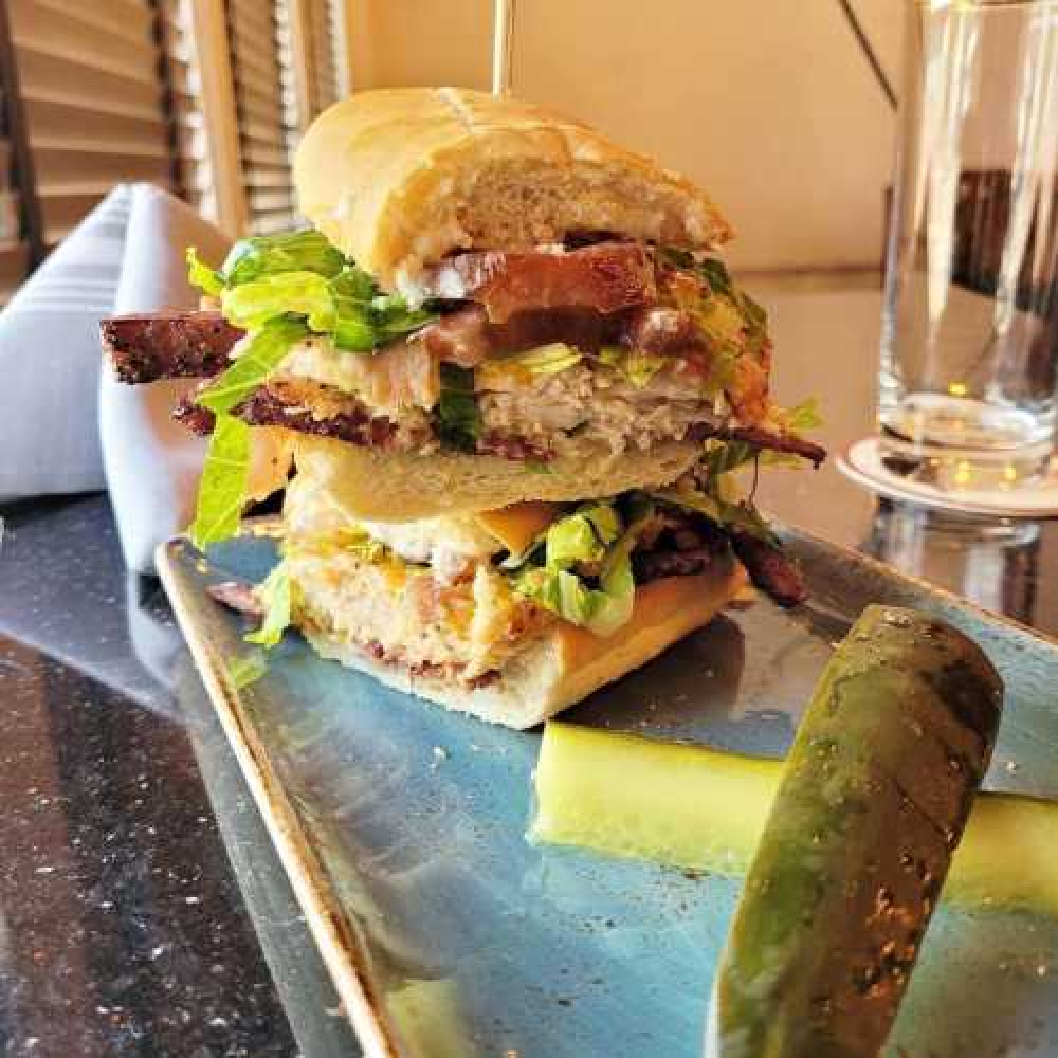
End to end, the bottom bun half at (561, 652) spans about 11.1 centimeters.
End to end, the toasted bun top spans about 10.6 centimeters.
